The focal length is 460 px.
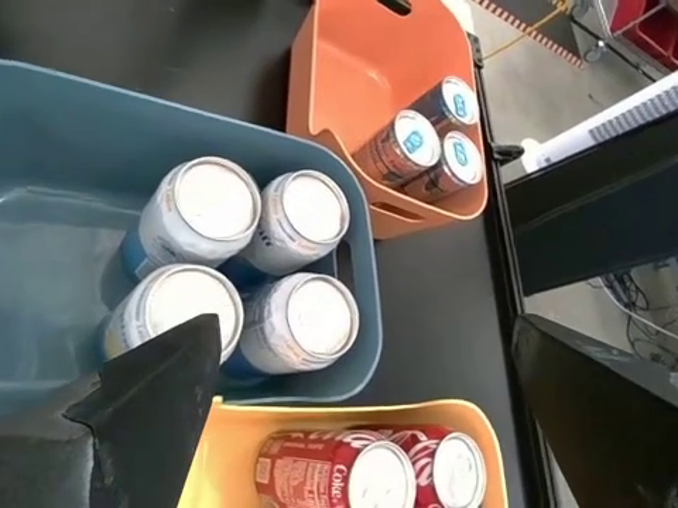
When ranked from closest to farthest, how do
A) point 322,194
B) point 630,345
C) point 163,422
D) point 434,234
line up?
point 163,422 < point 322,194 < point 434,234 < point 630,345

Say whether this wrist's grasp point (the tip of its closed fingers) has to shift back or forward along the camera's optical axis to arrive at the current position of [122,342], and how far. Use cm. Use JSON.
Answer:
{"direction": "forward", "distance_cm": 14.3}

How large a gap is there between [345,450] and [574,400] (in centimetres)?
22.9

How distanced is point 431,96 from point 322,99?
0.142 metres

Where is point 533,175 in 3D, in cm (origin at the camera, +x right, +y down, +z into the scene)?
(80.1, -32.4, 191.1)

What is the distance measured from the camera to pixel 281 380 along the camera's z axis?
0.341 m

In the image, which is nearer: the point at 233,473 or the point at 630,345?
the point at 233,473

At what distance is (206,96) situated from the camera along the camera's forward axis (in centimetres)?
44.6

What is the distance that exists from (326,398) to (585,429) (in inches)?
9.16

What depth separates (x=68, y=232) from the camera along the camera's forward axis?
329 millimetres

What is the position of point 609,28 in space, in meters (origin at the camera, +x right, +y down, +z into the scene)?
(2.107, -1.758, 3.603)

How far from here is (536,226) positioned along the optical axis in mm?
1516

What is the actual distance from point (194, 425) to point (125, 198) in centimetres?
30.7

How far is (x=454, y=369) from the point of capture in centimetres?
53.3

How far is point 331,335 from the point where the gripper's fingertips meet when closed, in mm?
191

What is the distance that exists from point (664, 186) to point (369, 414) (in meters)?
1.329

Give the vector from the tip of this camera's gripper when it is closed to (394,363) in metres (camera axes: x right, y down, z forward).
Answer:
(0.051, 0.096, 0.374)

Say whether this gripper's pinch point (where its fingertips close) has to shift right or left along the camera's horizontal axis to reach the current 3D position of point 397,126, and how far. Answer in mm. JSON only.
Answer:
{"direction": "right", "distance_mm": 41}

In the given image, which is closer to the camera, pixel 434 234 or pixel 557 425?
pixel 557 425

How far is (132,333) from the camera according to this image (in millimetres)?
239

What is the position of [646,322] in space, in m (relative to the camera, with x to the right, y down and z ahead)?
(1.833, 0.410, 2.763)

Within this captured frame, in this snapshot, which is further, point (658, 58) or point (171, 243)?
point (658, 58)

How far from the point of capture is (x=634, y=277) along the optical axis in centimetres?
293.1

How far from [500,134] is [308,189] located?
2.473 m

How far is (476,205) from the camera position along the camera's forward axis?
0.438m

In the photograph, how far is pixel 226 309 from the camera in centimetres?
26.1

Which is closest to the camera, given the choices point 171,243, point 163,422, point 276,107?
point 163,422
